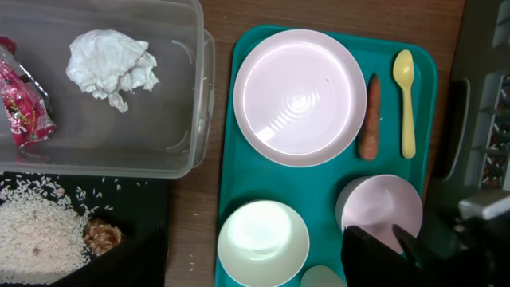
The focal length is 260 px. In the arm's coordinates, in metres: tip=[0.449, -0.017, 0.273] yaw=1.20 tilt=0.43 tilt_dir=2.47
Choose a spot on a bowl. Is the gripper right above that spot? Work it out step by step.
Bowl: pixel (264, 238)
Going straight down, the gripper lands at: (228, 158)
Gap right in the picture ≈ 0.053 m
Gap up in the picture ≈ -0.117 m
Picture right, in the arm's axes = (cos(yaw), sin(yaw)) = (cos(1.20), sin(1.20)) = (0.362, 0.932)
Picture up, in the arm's axes = (-sin(yaw), cos(yaw)) = (-0.932, 0.362)
Move = gap right × picture right + gap up × picture up = 0.053 × (0.362, 0.932) + (-0.117) × (-0.932, 0.362) = (0.128, 0.007) m
Target = tip + move = (0.449, -0.017) + (0.128, 0.007) = (0.577, -0.010) m
Length of the move = √(0.128² + 0.007²) = 0.128 m
Lined up (within 0.02 m)? 0.128 ≥ 0.02, so no
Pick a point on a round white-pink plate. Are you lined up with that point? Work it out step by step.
Round white-pink plate: pixel (300, 90)
Going straight down, the gripper lands at: (228, 158)
Gap right in the picture ≈ 0.098 m
Gap up in the picture ≈ 0.097 m
Picture right, in the arm's axes = (cos(yaw), sin(yaw)) = (cos(1.20), sin(1.20)) = (0.362, 0.932)
Picture up, in the arm's axes = (-sin(yaw), cos(yaw)) = (-0.932, 0.362)
Move = gap right × picture right + gap up × picture up = 0.098 × (0.362, 0.932) + 0.097 × (-0.932, 0.362) = (-0.055, 0.126) m
Target = tip + move = (0.449, -0.017) + (-0.055, 0.126) = (0.394, 0.109) m
Length of the move = √((-0.055)² + 0.126²) = 0.137 m
Lined up (within 0.02 m)? 0.137 ≥ 0.02, so no
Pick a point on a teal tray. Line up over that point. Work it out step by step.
Teal tray: pixel (307, 187)
Going straight down, the gripper lands at: (228, 158)
Gap right in the picture ≈ 0.116 m
Gap up in the picture ≈ -0.044 m
Picture right, in the arm's axes = (cos(yaw), sin(yaw)) = (cos(1.20), sin(1.20)) = (0.362, 0.932)
Picture up, in the arm's axes = (-sin(yaw), cos(yaw)) = (-0.932, 0.362)
Move = gap right × picture right + gap up × picture up = 0.116 × (0.362, 0.932) + (-0.044) × (-0.932, 0.362) = (0.083, 0.092) m
Target = tip + move = (0.449, -0.017) + (0.083, 0.092) = (0.532, 0.075) m
Length of the move = √(0.083² + 0.092²) = 0.124 m
Lined up before the move (within 0.02 m)? 0.124 ≥ 0.02, so no
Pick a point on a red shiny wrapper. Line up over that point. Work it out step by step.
Red shiny wrapper: pixel (33, 126)
Going straight down, the gripper lands at: (228, 158)
Gap right in the picture ≈ -0.237 m
Gap up in the picture ≈ 0.041 m
Picture right, in the arm's axes = (cos(yaw), sin(yaw)) = (cos(1.20), sin(1.20)) = (0.362, 0.932)
Picture up, in the arm's axes = (-sin(yaw), cos(yaw)) = (-0.932, 0.362)
Move = gap right × picture right + gap up × picture up = -0.237 × (0.362, 0.932) + 0.041 × (-0.932, 0.362) = (-0.124, -0.206) m
Target = tip + move = (0.449, -0.017) + (-0.124, -0.206) = (0.325, -0.223) m
Length of the move = √((-0.124)² + (-0.206)²) = 0.240 m
Lined up before the move (within 0.02 m)? 0.240 ≥ 0.02, so no
